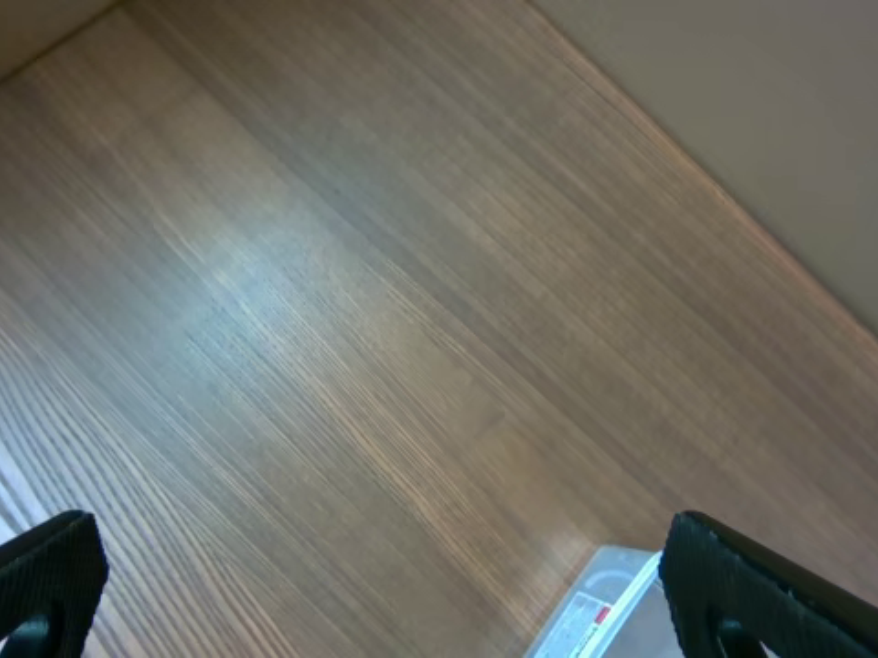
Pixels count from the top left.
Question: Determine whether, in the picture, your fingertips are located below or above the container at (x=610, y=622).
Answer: Above.

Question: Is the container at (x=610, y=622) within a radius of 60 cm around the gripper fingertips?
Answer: Yep.

